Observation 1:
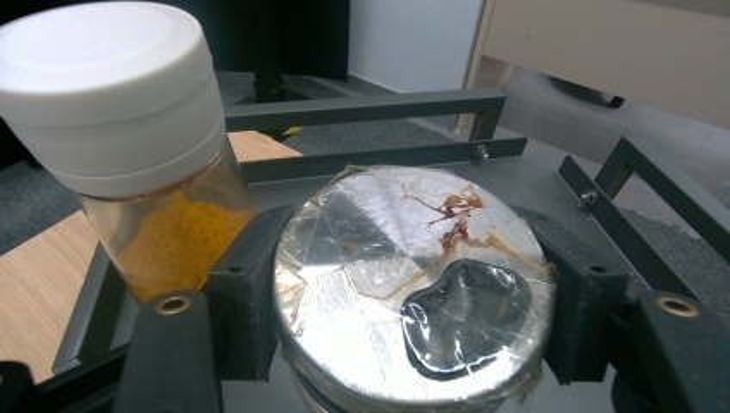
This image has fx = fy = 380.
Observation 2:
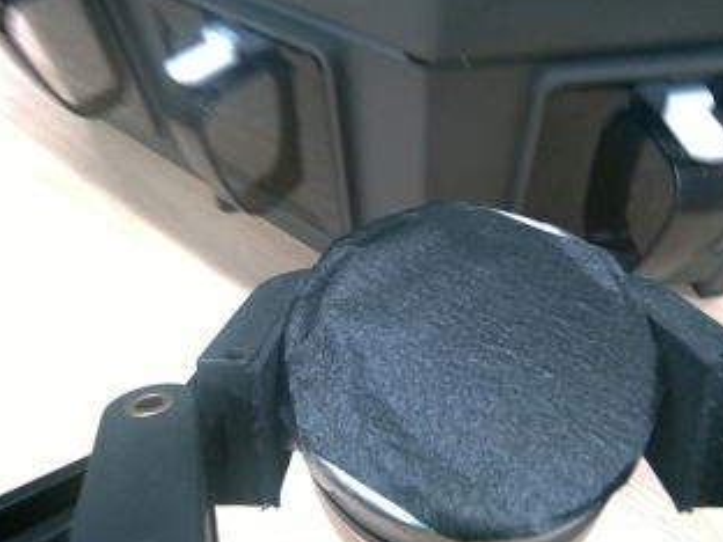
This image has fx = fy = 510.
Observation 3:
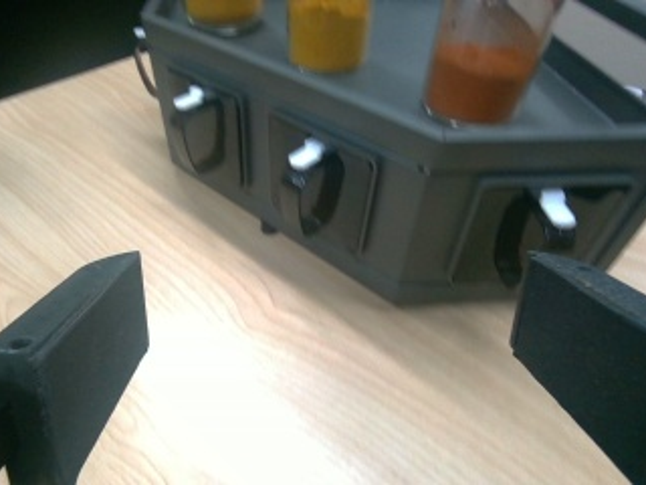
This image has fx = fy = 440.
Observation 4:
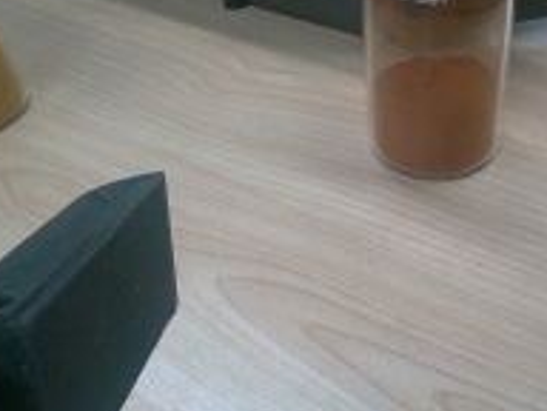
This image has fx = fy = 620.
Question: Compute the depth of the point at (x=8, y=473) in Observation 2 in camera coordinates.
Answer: 20.5 centimetres

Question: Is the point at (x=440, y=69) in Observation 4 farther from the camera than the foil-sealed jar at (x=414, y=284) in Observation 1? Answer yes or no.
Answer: yes

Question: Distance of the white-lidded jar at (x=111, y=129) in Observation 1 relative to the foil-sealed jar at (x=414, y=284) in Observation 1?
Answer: 8.8 centimetres

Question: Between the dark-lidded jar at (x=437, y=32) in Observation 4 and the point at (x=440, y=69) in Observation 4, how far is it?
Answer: 1.6 centimetres

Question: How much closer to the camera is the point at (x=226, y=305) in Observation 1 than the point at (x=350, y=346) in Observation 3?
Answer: 23.3 centimetres

